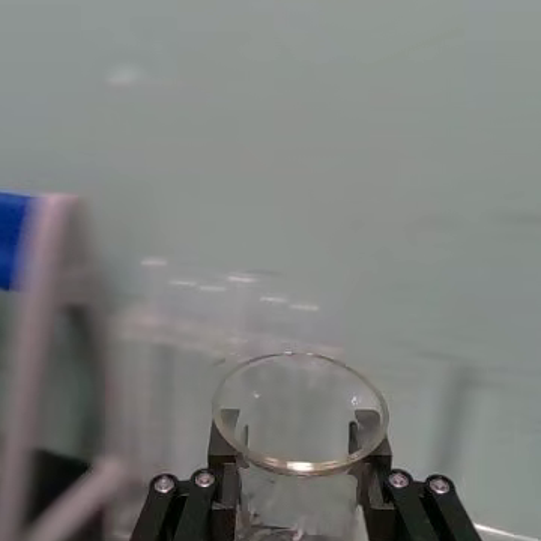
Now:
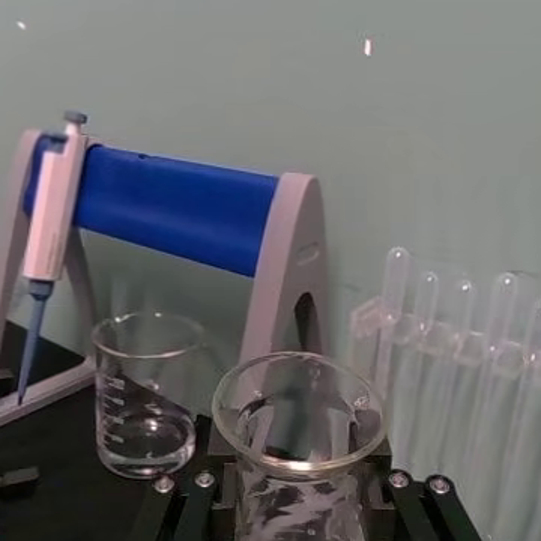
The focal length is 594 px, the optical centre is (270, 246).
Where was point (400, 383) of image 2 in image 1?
[182, 381]
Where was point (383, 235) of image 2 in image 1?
[157, 246]
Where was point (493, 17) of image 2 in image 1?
[229, 52]
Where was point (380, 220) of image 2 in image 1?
[154, 233]
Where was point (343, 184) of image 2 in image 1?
[119, 201]
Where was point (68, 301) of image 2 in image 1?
out of view
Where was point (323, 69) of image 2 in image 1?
[92, 96]
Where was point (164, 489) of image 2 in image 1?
on the gripper
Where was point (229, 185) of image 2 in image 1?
out of view
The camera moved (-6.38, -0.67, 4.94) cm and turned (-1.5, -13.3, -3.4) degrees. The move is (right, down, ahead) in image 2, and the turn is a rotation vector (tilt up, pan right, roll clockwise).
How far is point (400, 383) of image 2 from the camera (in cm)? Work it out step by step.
Same point in image 1: (182, 381)
Lens distortion: small
With the camera's turn undone = (182, 381) rotated by (1.5, 13.3, 3.4) degrees = (313, 362)
Disparity in x = 313 - 400 = -87 px
Pixels from centre = 313 - 270 = 43 px
Depth = (focal length * move right - pixels from centre * move ahead) / disparity = (594 * (-6.38) - 43 * 4.94) / (-87) = (-3789.72 - 212.42) / (-87) = -4002.14 / (-87) = 46.0 cm
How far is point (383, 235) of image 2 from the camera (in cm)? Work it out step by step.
Same point in image 1: (157, 246)
Lens distortion: small
With the camera's turn undone = (157, 246) rotated by (1.5, 13.3, 3.4) degrees = (297, 228)
Disparity in x = 297 - 383 = -86 px
Pixels from centre = 297 - 270 = 27 px
Depth = (focal length * move right - pixels from centre * move ahead) / disparity = (594 * (-6.38) - 27 * 4.94) / (-86) = (-3789.72 - 133.38) / (-86) = -3923.1 / (-86) = 45.6 cm
